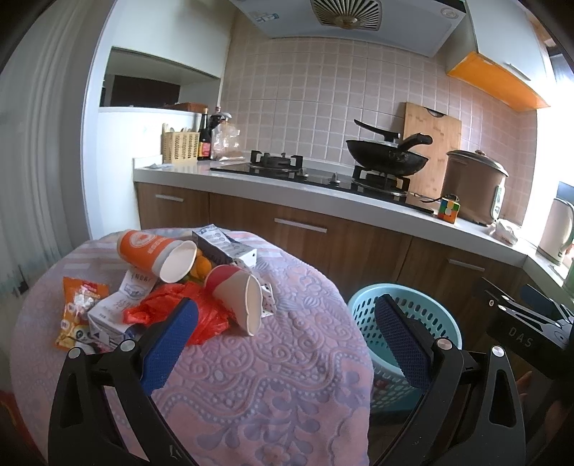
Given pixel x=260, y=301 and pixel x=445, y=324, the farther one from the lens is pixel x=445, y=324.
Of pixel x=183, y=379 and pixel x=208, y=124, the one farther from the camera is pixel x=208, y=124.
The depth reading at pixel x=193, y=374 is 191 millimeters.
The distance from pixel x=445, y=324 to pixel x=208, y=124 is 1229 millimeters.
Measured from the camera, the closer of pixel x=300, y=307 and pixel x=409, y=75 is pixel x=300, y=307.
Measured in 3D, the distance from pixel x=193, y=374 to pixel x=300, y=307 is 181 millimeters.
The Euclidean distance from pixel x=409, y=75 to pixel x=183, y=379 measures 1319 millimeters.
